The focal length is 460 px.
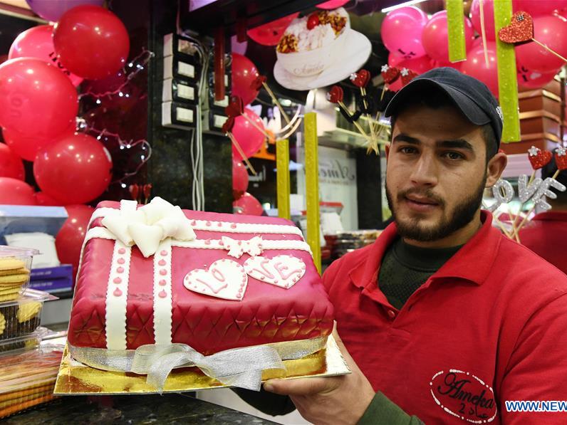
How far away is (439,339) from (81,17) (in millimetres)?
2825

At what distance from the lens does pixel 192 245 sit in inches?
42.9

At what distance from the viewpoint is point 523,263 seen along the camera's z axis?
1.13 m

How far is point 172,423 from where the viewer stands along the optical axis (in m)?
0.96

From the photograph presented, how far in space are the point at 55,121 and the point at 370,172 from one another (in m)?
2.19

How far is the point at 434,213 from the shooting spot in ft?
3.84

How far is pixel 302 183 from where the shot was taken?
308cm

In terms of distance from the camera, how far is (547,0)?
6.62 feet

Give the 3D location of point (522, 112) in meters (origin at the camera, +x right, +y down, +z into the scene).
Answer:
(1.15, -0.48, 2.19)

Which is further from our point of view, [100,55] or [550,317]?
[100,55]

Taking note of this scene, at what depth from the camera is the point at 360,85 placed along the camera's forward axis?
2549 millimetres

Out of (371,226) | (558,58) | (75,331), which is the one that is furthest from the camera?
(371,226)

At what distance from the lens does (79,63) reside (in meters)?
2.94

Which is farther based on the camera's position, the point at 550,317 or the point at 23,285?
the point at 23,285

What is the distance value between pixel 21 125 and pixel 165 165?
0.91 m

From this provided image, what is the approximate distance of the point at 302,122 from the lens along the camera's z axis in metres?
2.89

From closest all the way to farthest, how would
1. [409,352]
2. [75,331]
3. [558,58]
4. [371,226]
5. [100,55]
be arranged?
[75,331] < [409,352] < [558,58] < [100,55] < [371,226]

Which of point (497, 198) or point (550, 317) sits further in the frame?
point (497, 198)

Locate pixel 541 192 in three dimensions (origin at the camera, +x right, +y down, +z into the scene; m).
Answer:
(1.12, -0.09, 1.98)

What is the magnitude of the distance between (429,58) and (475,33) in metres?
0.28

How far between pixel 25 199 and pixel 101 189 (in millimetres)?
467

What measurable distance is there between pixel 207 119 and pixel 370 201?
1.50 meters

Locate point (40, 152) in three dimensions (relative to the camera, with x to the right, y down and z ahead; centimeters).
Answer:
(-163, -40, 315)
